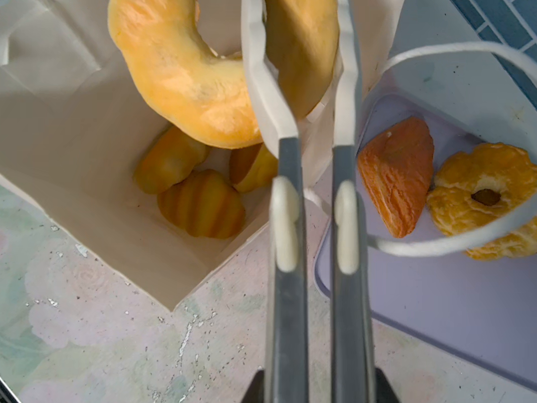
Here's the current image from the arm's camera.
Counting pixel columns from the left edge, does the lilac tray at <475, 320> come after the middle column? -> yes
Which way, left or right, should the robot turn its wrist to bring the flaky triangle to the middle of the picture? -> right
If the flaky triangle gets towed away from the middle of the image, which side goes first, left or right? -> right
